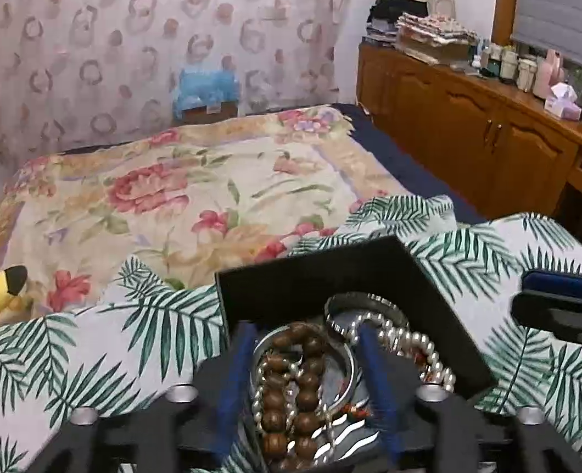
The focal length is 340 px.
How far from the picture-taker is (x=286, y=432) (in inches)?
6.41

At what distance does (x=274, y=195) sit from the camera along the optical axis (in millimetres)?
897

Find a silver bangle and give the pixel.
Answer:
[350,369]

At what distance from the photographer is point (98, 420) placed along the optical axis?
65mm

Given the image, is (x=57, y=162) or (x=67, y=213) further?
(x=57, y=162)

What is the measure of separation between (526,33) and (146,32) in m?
2.03

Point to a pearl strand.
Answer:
(413, 344)

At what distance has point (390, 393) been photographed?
0.08 m

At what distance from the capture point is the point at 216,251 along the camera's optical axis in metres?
0.70

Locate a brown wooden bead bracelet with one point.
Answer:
(295,394)

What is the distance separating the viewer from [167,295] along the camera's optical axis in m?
0.26

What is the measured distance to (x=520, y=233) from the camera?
320mm

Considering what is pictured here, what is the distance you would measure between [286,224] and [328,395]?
600 mm

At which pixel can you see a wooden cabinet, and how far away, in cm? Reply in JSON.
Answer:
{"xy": [490, 135], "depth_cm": 120.3}

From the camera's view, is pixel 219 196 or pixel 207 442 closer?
pixel 207 442

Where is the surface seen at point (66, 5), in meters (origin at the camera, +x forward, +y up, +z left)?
(1.170, 1.226, 1.208)

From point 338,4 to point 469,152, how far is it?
120.0cm

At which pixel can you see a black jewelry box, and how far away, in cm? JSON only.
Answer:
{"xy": [308, 273], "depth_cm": 22.4}

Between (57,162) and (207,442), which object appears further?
(57,162)

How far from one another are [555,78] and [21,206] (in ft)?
6.71

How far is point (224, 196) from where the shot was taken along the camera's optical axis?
90.2 cm

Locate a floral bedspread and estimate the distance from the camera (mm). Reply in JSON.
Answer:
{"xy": [177, 196], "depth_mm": 905}

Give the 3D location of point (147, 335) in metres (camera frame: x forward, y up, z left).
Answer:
(0.232, -0.074, 0.109)
